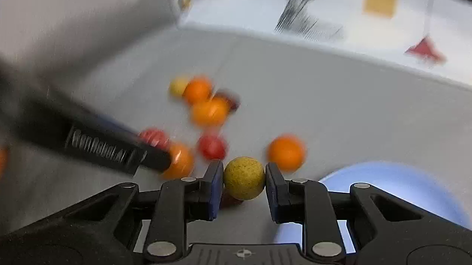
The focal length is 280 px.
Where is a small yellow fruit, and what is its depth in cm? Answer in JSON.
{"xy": [244, 172], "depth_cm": 13.1}
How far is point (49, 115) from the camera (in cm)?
8.9
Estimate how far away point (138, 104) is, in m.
0.362
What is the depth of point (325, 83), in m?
0.382
